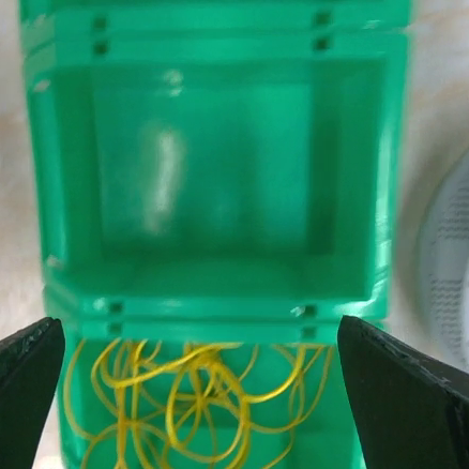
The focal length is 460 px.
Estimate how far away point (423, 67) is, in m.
0.25
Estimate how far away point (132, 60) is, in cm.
18.8
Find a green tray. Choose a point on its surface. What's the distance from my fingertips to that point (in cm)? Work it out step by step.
Where the fingertips would meet: pixel (200, 324), depth ≈ 14.9 cm
Green tray: pixel (216, 139), depth ≈ 26.8 cm
Forward = object depth - fingertip depth = 26.8 - 14.9 = 11.9 cm
Right of the fingertips ≈ 0.6 cm
Down from the fingertips ≈ -9.0 cm
Distance = √(forward² + right² + down²) = √(11.9² + 0.6² + (-9.0)²) = 14.9 cm
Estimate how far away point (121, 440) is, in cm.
28.3
